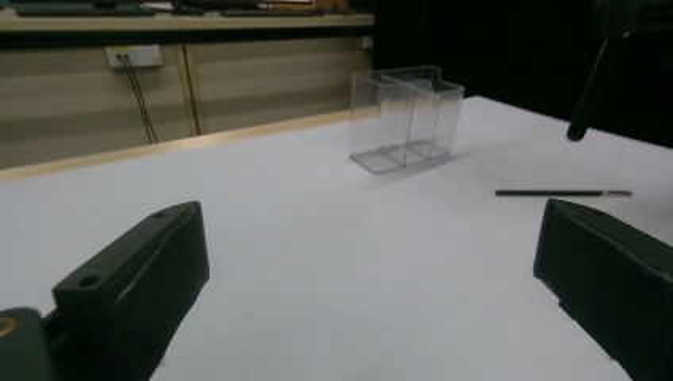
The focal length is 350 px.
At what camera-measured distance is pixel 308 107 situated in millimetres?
1795

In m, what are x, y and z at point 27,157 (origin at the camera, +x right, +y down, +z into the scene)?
(-1.069, -0.115, 1.180)

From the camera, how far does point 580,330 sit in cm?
21.3

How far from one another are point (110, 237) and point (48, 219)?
0.068 m

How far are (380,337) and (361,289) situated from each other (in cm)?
3.9

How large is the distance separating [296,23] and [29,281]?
3.938ft

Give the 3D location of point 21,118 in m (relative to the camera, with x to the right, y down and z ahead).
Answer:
(-1.040, -0.240, 1.126)

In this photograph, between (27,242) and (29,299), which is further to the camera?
(27,242)

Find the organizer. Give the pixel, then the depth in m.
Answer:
(407,118), 0.373 m

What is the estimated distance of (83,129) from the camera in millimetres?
1238

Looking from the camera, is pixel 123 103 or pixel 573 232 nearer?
pixel 573 232

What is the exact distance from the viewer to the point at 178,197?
0.333 m

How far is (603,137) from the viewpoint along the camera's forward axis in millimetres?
517

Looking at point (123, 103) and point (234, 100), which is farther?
point (234, 100)

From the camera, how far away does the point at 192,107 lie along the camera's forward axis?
4.750 ft

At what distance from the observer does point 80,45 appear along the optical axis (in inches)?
33.38

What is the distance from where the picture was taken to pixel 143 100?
131.9 centimetres

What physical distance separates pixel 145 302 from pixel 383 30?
4.931 ft

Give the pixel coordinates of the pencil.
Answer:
(564, 192)
